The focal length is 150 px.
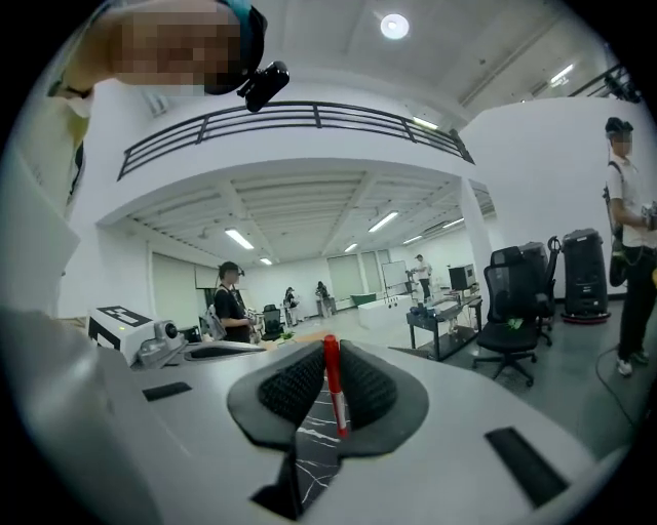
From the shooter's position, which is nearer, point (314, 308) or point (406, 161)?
point (406, 161)

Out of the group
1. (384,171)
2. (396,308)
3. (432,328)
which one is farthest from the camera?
(396,308)

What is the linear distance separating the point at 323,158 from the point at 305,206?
1437mm

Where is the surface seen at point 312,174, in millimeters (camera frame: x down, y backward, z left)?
(-1190, -1926, 260)

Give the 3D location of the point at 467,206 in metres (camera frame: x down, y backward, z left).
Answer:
(-0.900, -1.936, -2.170)

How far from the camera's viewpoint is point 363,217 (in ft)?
12.583

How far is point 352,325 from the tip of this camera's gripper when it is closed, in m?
4.842

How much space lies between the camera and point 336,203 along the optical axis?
112.66 inches

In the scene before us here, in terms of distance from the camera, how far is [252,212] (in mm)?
2532

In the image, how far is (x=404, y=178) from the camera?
7.696 ft

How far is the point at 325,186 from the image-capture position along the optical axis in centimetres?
225.5

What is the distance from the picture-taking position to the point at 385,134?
189.3cm

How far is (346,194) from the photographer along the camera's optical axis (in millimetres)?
2595

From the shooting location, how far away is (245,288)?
214.42 inches

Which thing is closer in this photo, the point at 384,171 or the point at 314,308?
the point at 384,171

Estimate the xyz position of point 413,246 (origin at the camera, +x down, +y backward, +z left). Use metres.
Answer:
(-0.651, -5.811, -3.268)

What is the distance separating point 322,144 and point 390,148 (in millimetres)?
866

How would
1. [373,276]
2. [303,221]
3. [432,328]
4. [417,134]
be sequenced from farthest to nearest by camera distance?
[373,276] > [303,221] > [417,134] > [432,328]

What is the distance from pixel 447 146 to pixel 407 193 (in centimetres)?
136.3

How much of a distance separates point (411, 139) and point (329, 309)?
5547mm

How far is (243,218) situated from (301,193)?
39.96 inches

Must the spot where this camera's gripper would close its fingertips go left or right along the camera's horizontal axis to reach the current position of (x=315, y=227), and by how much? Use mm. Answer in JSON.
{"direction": "left", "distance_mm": 404}

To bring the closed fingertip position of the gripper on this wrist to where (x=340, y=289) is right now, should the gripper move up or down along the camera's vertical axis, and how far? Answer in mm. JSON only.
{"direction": "down", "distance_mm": 952}

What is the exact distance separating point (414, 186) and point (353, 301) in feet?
14.359

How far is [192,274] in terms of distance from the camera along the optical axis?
3415mm

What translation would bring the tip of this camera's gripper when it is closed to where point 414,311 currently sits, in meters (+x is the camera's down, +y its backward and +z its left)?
(0.558, -1.669, -1.042)

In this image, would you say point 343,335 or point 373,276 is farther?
point 373,276
